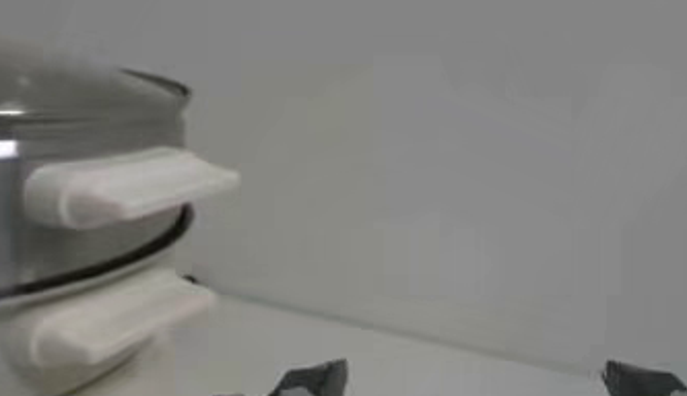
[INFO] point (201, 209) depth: 67.5 centimetres
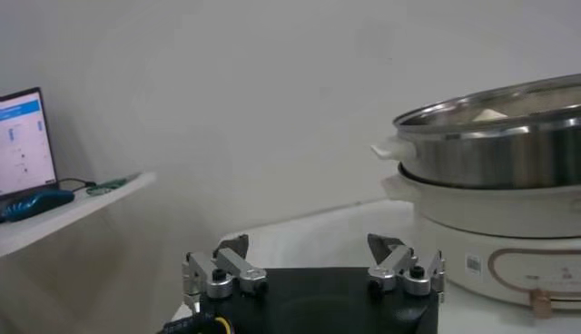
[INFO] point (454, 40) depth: 65.2 centimetres
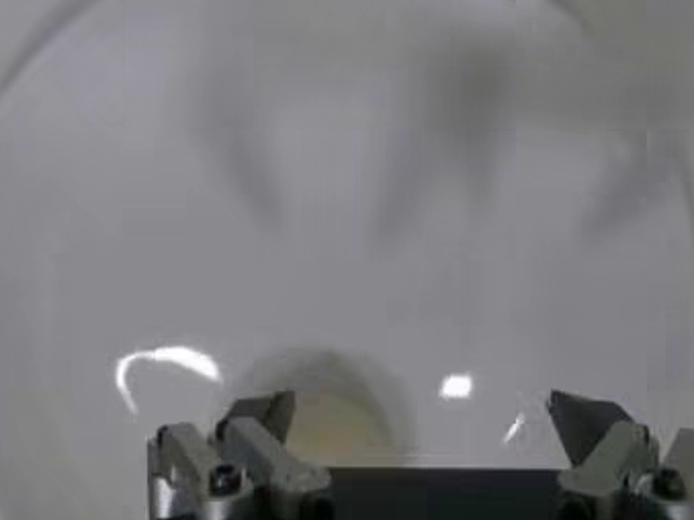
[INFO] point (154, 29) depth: 27.8 centimetres
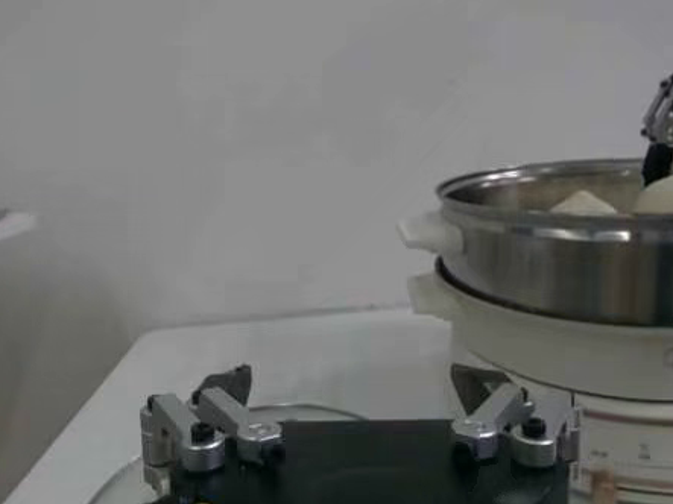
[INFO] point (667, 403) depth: 33.1 centimetres
